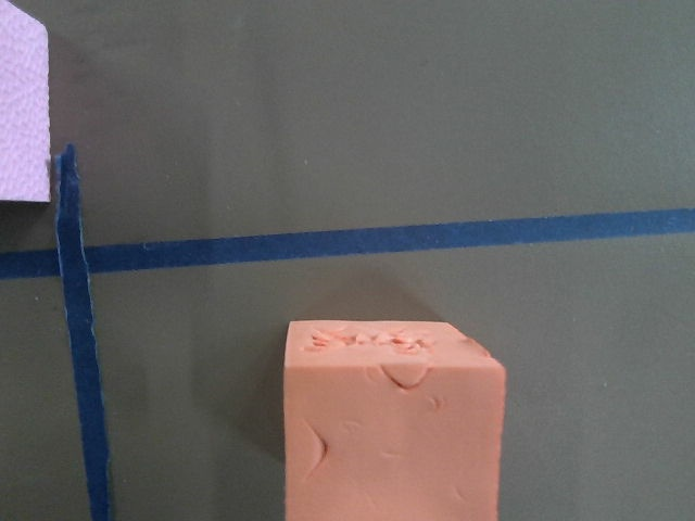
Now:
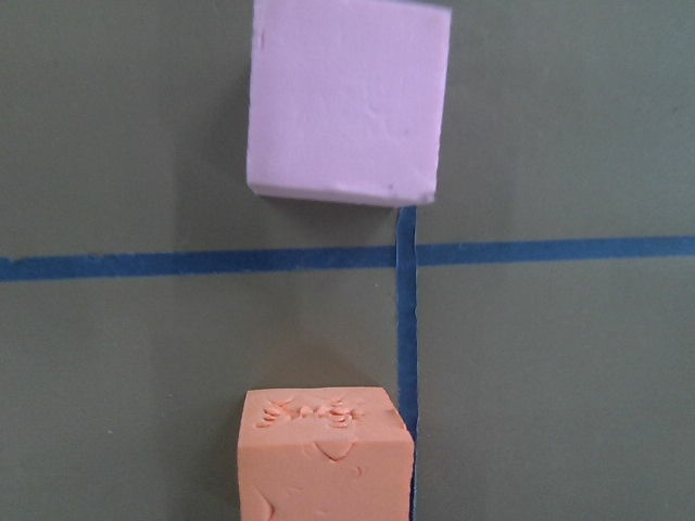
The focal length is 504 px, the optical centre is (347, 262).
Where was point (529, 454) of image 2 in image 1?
[271, 491]
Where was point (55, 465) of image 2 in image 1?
out of view
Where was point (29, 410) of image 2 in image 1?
out of view
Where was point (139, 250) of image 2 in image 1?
out of view
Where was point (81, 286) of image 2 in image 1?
out of view
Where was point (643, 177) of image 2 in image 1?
[441, 76]
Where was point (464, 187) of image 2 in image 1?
[142, 97]
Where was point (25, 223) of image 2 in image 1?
out of view
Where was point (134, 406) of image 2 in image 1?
out of view
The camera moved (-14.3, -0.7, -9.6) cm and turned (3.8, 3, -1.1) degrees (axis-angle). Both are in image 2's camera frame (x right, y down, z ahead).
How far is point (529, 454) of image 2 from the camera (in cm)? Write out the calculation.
Same point in image 1: (271, 491)
Lens distortion: small
With the camera's turn undone = (271, 491) rotated by (-3.8, -3, 1.1) degrees = (236, 533)
Parallax in x = 236 - 529 = -293 px
Pixels from centre = 236 - 347 = -111 px
Depth = (focal length * move right - pixels from centre * move ahead) / parallax = (504 * (-14.3) - (-111) * (-9.6)) / (-293) = (-7207.2 - 1065.6) / (-293) = -8272.8 / (-293) = 28.2 cm
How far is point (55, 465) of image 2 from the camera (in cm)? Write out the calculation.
Same point in image 1: out of view, so can't triangulate
Estimated depth ~ 25.0 cm
